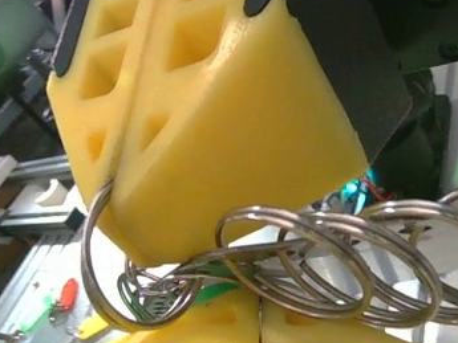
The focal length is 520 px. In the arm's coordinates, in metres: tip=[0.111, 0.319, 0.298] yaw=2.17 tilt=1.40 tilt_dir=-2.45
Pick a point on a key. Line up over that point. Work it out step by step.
Key: pixel (217, 294)
Where the gripper would land: (263, 314)
Offset right in the image ≈ -0.002 m
Offset up in the image ≈ -0.003 m
Image right, in the arm's axes = (cos(yaw), sin(yaw)) = (cos(2.17), sin(2.17)) = (-0.564, 0.826)
Image up, in the arm's axes = (-sin(yaw), cos(yaw)) = (-0.826, -0.564)
Move = offset right * image right + offset up * image up = -0.002 * (-0.564, 0.826) + (-0.003) * (-0.826, -0.564) = (0.004, 0.000) m
Target = tip + move = (0.111, 0.319) + (0.004, 0.000) = (0.115, 0.319) m
Distance to move = sqrt(0.004^2 + 0.000^2) = 0.004 m
Lined up before the move (within 0.02 m)? 0.004 < 0.02, so yes
